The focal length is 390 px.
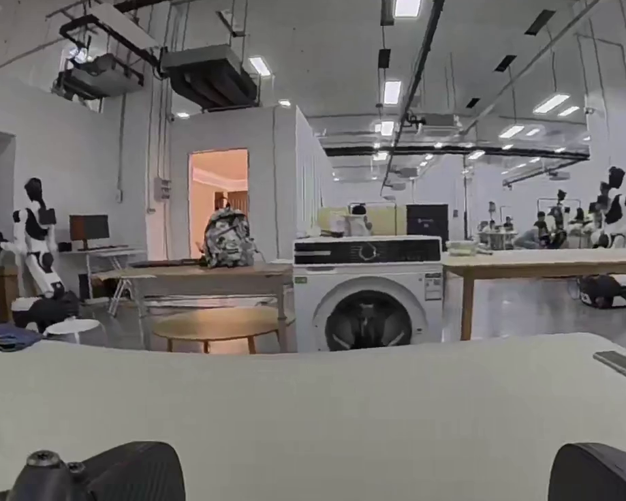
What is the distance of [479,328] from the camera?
3.430 metres

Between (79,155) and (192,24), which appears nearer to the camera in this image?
(79,155)

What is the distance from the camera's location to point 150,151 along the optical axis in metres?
6.155

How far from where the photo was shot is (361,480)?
1.450 ft

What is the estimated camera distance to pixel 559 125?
279.72 inches

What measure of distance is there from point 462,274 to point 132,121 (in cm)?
631.6

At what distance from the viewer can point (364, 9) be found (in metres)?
6.471

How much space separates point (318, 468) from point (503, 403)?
14.22 inches

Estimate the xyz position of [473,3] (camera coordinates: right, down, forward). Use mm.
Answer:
(2831, -4684, 5891)

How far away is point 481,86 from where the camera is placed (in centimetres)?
799.9

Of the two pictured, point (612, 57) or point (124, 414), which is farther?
point (612, 57)

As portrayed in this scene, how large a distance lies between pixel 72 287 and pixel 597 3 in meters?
8.776

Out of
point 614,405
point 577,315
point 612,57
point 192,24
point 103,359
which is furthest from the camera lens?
point 192,24

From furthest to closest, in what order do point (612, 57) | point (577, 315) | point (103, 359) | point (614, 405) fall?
1. point (612, 57)
2. point (577, 315)
3. point (103, 359)
4. point (614, 405)

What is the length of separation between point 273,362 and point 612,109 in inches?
275.57

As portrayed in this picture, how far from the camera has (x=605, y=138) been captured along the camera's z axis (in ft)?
16.645

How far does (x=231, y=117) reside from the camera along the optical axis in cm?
663.0

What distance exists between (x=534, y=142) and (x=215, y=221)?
807.7 cm

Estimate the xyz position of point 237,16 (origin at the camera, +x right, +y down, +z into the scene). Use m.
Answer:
(-1.571, -4.481, 6.580)

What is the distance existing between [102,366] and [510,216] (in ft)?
26.497

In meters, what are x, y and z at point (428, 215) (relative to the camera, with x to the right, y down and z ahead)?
(2.416, -0.748, 7.898)

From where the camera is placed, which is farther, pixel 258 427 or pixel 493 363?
pixel 493 363

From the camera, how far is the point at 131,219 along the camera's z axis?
6.060 meters
